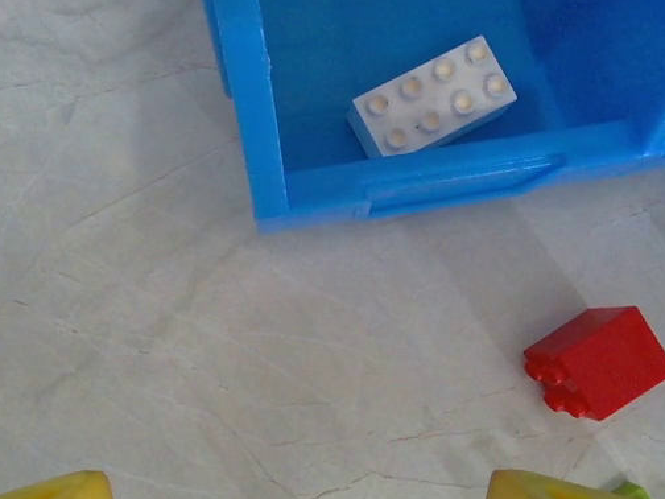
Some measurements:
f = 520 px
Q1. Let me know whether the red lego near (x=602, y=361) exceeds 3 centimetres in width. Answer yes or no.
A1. Yes

